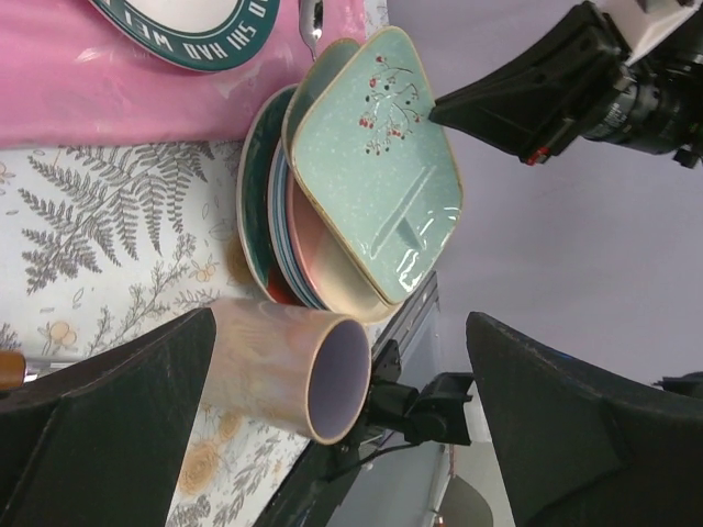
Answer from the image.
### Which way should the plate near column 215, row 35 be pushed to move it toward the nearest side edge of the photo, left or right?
left

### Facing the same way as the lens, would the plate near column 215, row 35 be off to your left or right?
left

